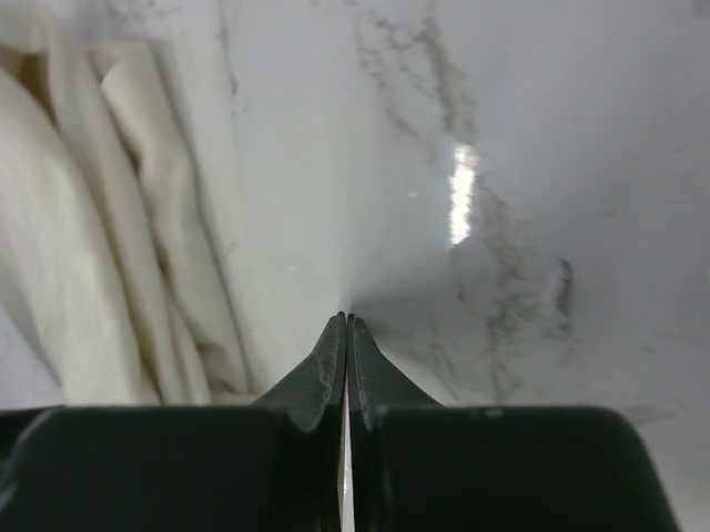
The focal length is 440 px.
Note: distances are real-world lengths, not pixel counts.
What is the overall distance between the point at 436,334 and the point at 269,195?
0.076 m

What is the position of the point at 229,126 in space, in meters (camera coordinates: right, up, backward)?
(-0.045, 0.051, -0.156)

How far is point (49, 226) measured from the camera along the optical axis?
0.512ft

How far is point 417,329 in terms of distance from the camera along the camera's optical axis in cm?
13.8

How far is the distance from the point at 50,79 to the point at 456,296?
0.158m

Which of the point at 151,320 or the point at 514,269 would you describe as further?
the point at 151,320

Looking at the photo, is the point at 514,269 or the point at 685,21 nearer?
the point at 685,21

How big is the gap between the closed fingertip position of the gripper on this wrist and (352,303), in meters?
0.009

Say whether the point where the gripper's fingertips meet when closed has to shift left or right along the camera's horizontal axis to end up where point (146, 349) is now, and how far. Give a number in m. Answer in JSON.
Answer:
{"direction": "left", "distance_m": 0.077}

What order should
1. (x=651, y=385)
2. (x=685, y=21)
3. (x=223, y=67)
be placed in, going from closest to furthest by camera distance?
(x=685, y=21), (x=651, y=385), (x=223, y=67)

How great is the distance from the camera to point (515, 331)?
0.120 m

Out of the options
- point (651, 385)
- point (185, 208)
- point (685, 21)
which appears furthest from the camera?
point (185, 208)

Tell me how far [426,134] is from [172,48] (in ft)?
0.352

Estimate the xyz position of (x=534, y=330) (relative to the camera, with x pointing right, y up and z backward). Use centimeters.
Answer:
(4.9, -1.7, -11.7)

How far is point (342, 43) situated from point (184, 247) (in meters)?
0.099

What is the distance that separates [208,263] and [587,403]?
0.144 m

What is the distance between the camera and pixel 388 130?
0.122 meters

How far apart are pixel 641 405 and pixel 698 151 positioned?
62 millimetres

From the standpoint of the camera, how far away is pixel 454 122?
4.38 inches

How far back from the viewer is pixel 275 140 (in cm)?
14.6

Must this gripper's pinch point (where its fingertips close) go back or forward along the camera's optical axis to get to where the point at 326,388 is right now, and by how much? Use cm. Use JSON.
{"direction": "back", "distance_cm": 6.3}

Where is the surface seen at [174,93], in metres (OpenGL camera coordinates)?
(-0.069, 0.067, -0.167)

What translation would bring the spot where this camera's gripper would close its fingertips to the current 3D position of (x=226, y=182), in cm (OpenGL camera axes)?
(-4.7, 5.3, -1.8)

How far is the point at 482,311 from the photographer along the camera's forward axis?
0.406 feet

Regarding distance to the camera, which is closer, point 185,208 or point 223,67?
point 223,67

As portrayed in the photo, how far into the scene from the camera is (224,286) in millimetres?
188

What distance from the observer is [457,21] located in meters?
0.103
